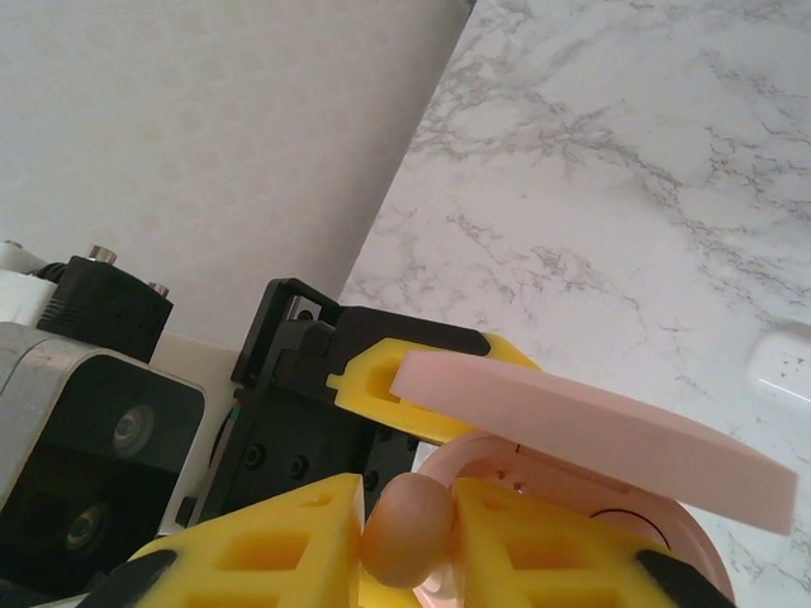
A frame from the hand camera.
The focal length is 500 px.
Question: Teleop here, how wide is the pinkish-orange earbud so I can set the jaws (centimetres)?
Answer: 1.4 centimeters.

Question: Along the viewing direction, how far away is the lid?
a. 25.3 centimeters
b. 12.3 centimeters
c. 6.0 centimeters
Answer: c.

Question: Could you work out the distance between the lid seen at [596, 426] and the pinkish-orange earbud seen at [406, 530]?
a. 0.4 centimeters
b. 3.8 centimeters
c. 0.9 centimeters
d. 1.9 centimeters
Answer: b.

Question: Estimate how far from the lens the white case is.
a. 62.9 centimeters
b. 32.9 centimeters
c. 17.2 centimeters
d. 120.2 centimeters
Answer: b.

